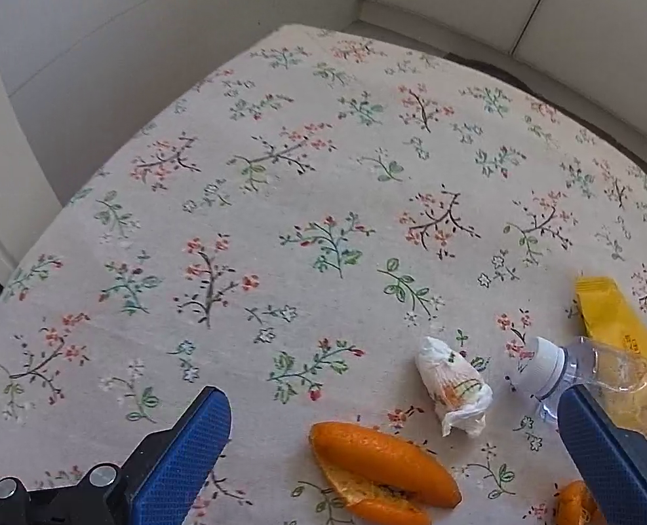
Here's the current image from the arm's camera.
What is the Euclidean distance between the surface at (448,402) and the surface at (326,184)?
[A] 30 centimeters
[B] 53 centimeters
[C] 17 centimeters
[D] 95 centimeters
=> [C] 17 centimeters
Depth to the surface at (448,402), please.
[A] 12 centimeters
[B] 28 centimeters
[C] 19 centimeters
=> [C] 19 centimeters
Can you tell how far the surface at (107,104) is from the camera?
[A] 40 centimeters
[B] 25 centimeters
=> [A] 40 centimeters
